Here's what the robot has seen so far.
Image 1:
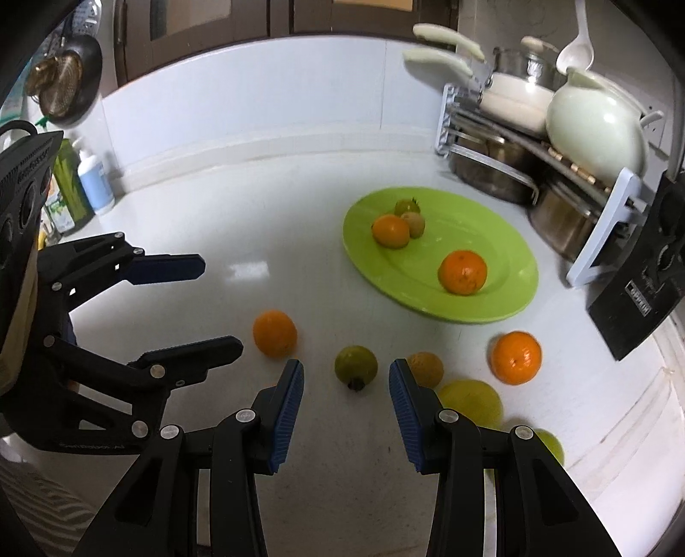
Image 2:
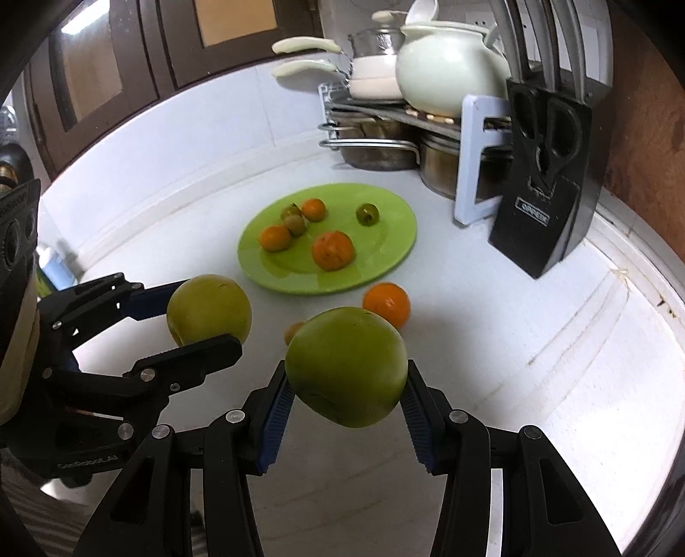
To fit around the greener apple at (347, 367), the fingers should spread 4.6 centimetres.
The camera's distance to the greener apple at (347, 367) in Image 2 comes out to 8.5 centimetres.
